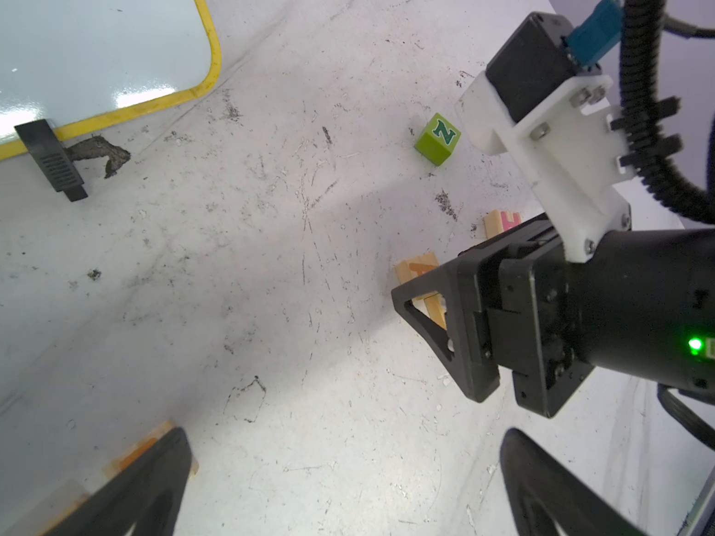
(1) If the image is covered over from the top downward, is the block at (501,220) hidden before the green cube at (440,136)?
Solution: no
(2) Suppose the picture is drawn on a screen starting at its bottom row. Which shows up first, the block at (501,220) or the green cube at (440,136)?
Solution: the block
